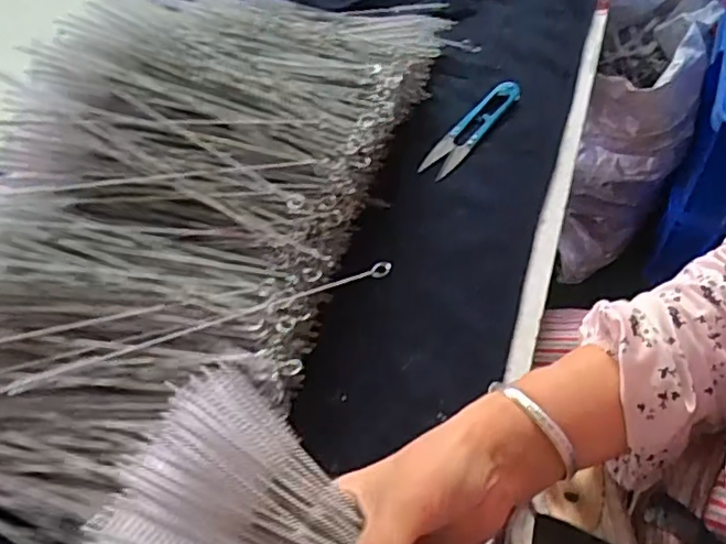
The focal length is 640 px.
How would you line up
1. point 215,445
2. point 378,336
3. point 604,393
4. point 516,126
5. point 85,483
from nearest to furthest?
1. point 215,445
2. point 604,393
3. point 85,483
4. point 378,336
5. point 516,126

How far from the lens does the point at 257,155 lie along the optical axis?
0.448 m

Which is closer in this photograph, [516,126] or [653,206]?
[516,126]

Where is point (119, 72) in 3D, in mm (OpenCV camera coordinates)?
(-169, -143, 476)

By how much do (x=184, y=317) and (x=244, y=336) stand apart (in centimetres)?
4.0

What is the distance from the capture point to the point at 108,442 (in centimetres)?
42.0

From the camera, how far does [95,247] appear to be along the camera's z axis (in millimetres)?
448

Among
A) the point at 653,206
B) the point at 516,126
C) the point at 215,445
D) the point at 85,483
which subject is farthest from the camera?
the point at 653,206

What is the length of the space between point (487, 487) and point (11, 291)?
0.320 m

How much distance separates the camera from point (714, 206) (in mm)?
890

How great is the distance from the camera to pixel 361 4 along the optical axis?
24.75 inches

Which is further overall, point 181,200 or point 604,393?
point 181,200

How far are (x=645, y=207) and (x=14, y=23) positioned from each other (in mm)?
904

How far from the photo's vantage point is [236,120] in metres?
0.460

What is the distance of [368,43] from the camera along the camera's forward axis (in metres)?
0.517

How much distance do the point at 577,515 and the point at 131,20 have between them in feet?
1.559

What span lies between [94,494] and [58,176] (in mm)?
207

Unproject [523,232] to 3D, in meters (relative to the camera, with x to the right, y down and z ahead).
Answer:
(0.127, -0.031, 0.491)

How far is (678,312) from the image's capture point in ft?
1.112

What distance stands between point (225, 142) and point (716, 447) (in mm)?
376

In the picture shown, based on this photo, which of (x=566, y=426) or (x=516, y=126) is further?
(x=516, y=126)

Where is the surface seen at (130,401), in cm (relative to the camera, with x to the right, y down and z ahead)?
(-13.5, 7.5, 42.2)

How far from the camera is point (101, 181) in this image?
46.2 centimetres
